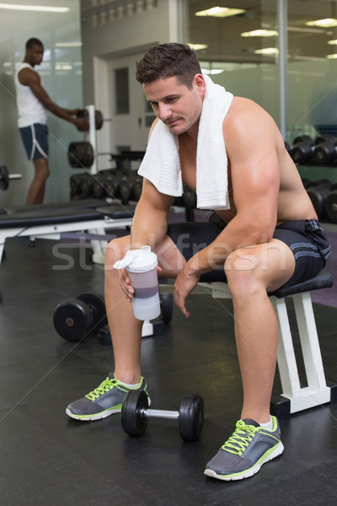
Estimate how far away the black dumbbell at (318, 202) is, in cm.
371.5
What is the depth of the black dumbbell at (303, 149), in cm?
434.0
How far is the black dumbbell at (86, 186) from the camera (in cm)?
500.0
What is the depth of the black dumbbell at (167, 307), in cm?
237.9
